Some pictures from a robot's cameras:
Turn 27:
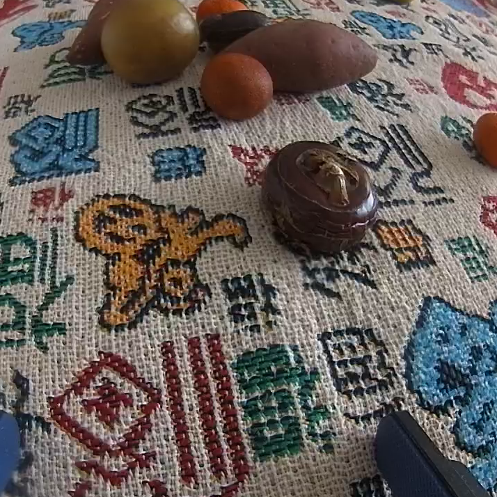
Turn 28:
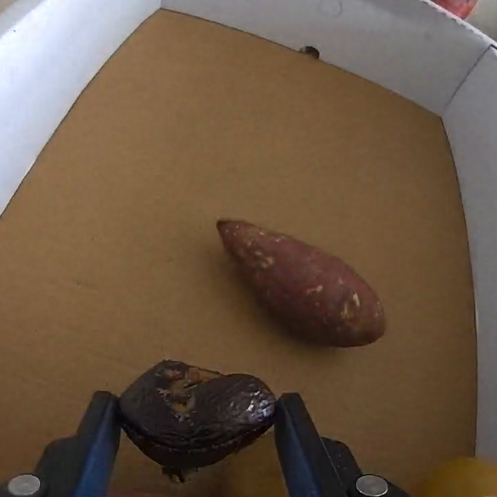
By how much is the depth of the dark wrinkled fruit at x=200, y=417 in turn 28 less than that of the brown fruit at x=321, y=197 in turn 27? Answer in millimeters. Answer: 32
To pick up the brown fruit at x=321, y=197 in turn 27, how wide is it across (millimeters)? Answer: 40
